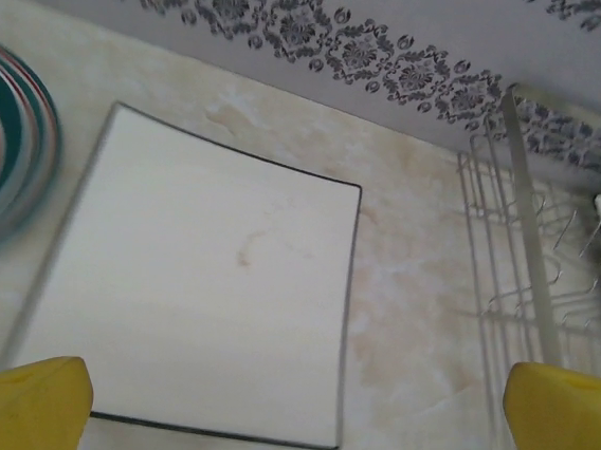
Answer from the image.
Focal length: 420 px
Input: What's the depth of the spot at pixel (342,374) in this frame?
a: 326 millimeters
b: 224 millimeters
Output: a: 326 millimeters
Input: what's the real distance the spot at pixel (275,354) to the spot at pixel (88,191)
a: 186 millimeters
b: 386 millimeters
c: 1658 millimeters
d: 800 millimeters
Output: a: 186 millimeters
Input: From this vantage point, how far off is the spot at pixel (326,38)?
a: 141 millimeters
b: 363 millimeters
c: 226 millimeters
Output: b: 363 millimeters
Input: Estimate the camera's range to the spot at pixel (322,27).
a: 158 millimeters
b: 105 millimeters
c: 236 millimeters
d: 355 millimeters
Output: d: 355 millimeters
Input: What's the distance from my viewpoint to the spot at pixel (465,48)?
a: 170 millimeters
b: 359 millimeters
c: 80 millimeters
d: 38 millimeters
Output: b: 359 millimeters
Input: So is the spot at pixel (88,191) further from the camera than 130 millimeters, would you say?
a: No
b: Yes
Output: b: Yes
